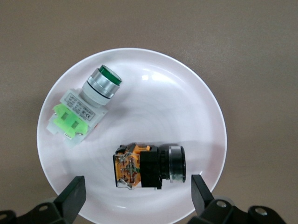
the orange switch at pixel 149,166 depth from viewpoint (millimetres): 165
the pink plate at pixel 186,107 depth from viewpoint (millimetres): 183
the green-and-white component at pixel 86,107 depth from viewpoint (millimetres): 158
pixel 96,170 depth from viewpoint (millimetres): 199
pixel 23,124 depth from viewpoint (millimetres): 194
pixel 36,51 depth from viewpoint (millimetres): 182
